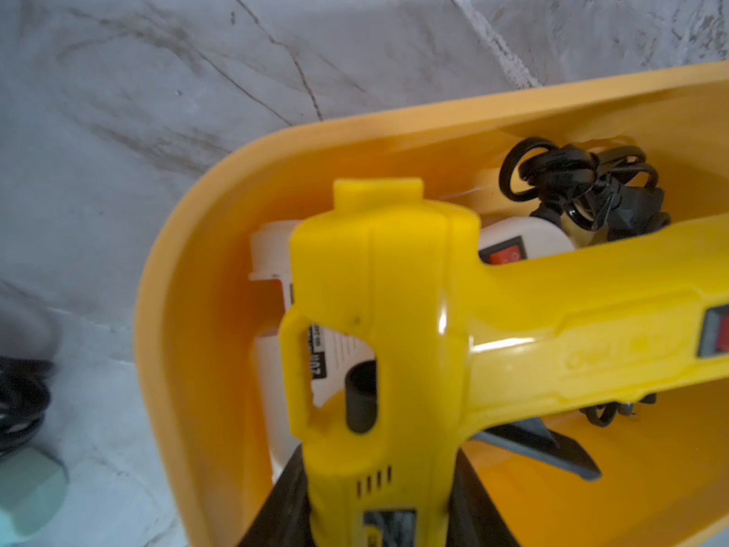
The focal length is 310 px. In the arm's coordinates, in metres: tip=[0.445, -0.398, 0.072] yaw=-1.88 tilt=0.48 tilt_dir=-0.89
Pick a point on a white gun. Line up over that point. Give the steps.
White gun: pixel (524, 238)
Going straight down, the gripper lands at: (379, 458)
Error right in the image ≈ 0.050 m
Error up in the image ≈ 0.064 m
Image right, in the arm's axes = (cos(yaw), sin(yaw)) = (cos(-1.88), sin(-1.88)) = (-0.304, -0.953)
Image up, in the arm's axes = (-sin(yaw), cos(yaw)) = (0.953, -0.304)
Move = error right × image right + error up × image up = 0.050 × (-0.304, -0.953) + 0.064 × (0.953, -0.304) = (0.046, -0.067) m
Target = tip + move = (0.445, -0.398) + (0.046, -0.067) = (0.491, -0.465) m
Length of the move = √(0.046² + (-0.067)²) = 0.081 m
Lined up before moving (within 0.02 m)? 0.081 ≥ 0.02, so no
